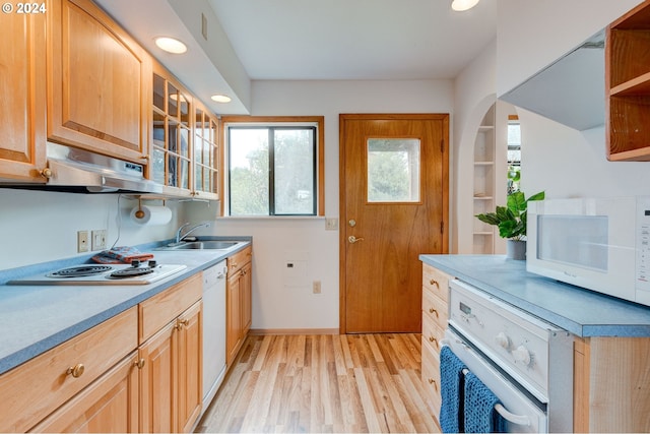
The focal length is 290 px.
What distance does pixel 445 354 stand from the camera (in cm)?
129

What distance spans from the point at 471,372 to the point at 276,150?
2374mm

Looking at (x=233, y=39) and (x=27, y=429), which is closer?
(x=27, y=429)

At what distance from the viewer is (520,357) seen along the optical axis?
0.87 meters

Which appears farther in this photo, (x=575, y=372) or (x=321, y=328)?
(x=321, y=328)

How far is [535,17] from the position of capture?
43.5 inches

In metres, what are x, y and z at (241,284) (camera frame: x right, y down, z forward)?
(-0.69, 0.55, 2.39)

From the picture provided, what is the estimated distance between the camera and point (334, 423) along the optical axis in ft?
5.24

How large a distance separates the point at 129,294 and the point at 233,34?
1.87 metres

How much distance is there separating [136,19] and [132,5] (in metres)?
0.10

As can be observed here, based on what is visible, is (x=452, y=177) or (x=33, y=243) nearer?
(x=33, y=243)

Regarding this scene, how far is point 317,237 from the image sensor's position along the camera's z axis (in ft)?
9.05

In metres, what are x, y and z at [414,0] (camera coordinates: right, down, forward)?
(0.53, -1.28, 1.72)

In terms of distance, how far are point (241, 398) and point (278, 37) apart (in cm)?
244

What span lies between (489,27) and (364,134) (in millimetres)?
1191

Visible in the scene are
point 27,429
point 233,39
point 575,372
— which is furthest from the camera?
point 233,39

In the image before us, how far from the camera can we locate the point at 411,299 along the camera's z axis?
2.76 m

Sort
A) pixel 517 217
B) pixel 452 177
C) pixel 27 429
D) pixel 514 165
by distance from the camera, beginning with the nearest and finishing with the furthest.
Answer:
pixel 27 429, pixel 517 217, pixel 452 177, pixel 514 165

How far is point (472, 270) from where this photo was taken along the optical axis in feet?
4.38

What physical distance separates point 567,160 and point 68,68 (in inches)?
86.2

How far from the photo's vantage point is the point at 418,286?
2766 mm

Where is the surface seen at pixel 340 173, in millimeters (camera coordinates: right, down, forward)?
(149, -414, 2744)

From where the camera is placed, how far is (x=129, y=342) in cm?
96
